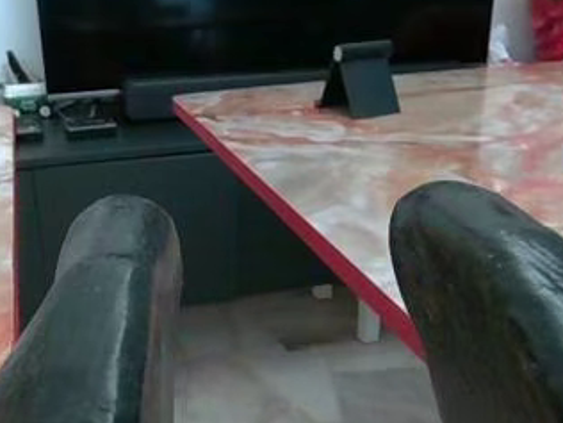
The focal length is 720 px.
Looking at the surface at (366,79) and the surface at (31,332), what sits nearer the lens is the surface at (31,332).
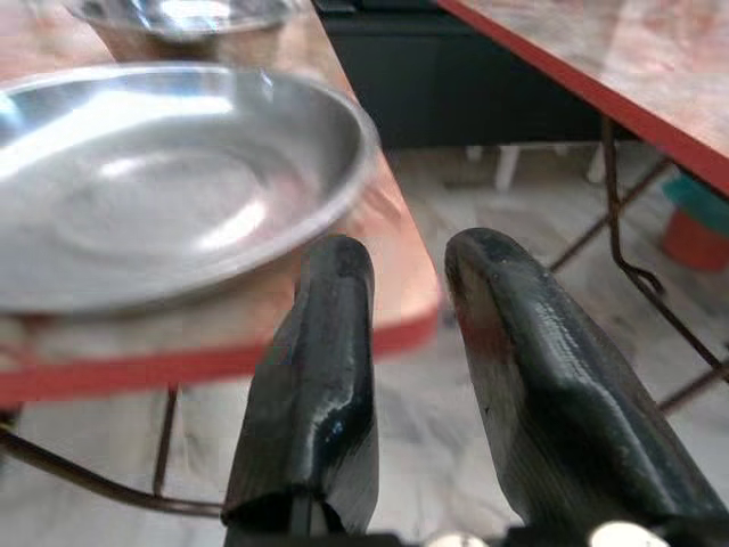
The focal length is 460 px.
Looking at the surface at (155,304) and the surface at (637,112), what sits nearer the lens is the surface at (155,304).
